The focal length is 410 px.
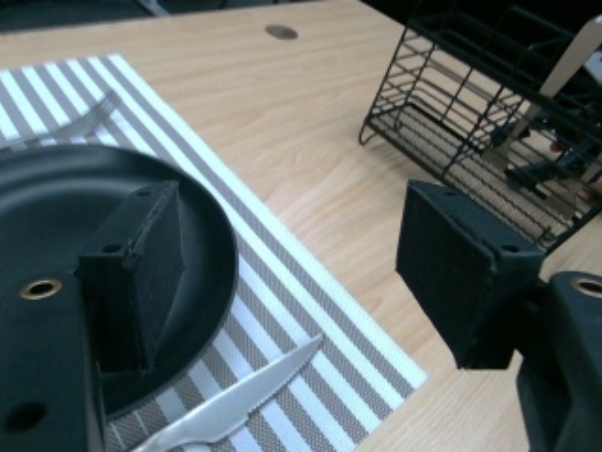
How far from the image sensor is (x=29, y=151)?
28.7 centimetres

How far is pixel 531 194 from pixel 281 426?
0.370 meters

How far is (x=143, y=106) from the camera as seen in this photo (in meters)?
0.398

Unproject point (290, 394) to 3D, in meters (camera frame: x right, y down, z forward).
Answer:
(-0.006, 0.101, 0.243)

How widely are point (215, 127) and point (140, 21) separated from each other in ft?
0.794

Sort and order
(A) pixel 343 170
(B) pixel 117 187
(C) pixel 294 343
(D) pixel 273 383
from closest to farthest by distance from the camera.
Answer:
(D) pixel 273 383, (C) pixel 294 343, (B) pixel 117 187, (A) pixel 343 170

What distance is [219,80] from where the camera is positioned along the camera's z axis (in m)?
0.466

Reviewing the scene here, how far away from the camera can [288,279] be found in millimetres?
300

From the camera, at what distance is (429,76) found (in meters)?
0.616

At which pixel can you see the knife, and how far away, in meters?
(236,400), 0.224 meters

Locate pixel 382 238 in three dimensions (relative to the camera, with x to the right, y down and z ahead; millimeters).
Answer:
(69, 10, 354)

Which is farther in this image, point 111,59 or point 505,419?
point 111,59

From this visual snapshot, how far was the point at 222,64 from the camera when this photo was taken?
1.609ft

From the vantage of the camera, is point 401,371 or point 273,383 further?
point 401,371

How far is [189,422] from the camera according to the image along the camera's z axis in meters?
0.208

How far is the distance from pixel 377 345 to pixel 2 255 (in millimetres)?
255

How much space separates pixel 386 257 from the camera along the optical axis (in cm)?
34.1

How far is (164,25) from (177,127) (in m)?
0.228
